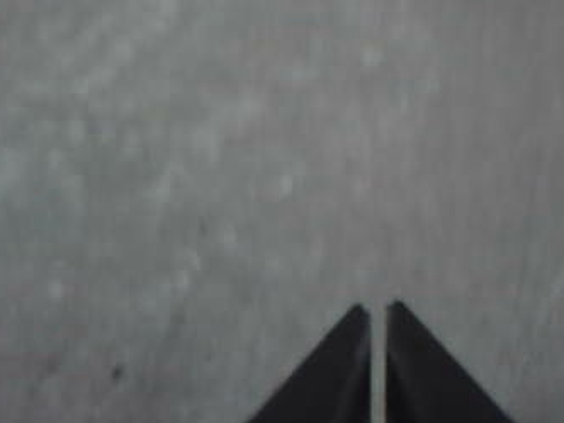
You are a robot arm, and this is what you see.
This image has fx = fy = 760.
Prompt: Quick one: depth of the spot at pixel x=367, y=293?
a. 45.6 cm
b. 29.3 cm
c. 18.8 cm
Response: b. 29.3 cm

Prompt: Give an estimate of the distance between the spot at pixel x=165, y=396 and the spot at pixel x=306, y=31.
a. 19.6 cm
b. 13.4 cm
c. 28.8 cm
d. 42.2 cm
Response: c. 28.8 cm

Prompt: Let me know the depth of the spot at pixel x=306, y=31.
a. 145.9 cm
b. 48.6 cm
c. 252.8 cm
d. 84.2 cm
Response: b. 48.6 cm

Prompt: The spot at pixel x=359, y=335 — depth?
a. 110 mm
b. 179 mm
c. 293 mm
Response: a. 110 mm

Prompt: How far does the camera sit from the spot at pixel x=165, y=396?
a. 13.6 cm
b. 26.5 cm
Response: b. 26.5 cm

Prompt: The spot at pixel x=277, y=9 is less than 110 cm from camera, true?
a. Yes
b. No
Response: a. Yes

